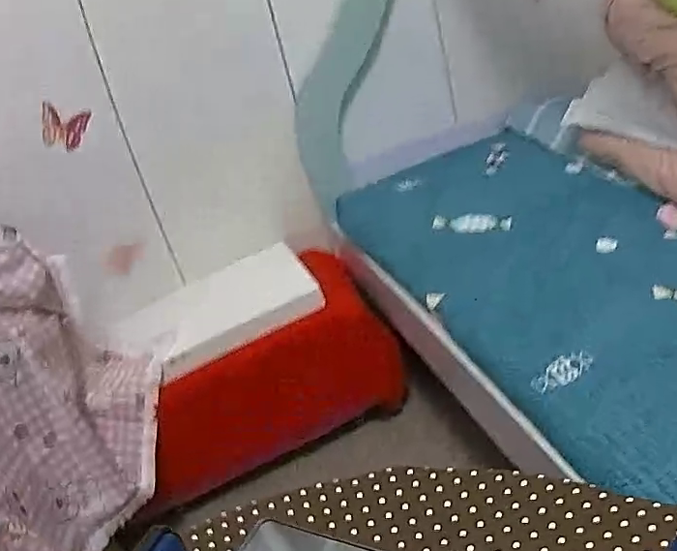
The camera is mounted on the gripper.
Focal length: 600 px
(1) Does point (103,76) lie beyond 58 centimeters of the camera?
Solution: Yes
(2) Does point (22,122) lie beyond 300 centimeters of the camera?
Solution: No
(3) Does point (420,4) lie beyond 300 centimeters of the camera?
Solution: No
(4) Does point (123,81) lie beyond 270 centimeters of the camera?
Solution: No
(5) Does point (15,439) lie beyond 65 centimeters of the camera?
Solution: Yes
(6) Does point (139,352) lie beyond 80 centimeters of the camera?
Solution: Yes
